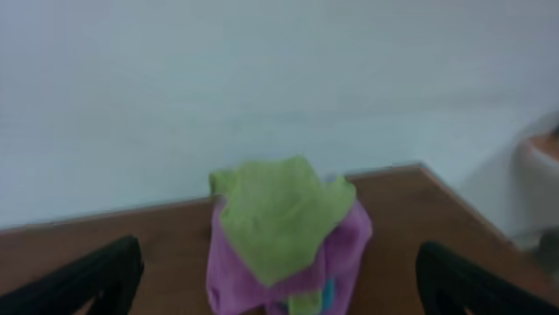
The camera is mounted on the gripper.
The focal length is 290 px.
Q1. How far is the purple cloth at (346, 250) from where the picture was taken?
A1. Around 34.7 cm

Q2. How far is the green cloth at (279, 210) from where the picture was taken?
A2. Around 33.6 cm

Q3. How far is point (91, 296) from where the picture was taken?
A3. Around 7.1 cm

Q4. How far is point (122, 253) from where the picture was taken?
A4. Around 8.4 cm

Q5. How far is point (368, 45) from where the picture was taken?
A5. Around 45.2 cm

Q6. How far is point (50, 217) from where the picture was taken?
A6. Around 44.7 cm

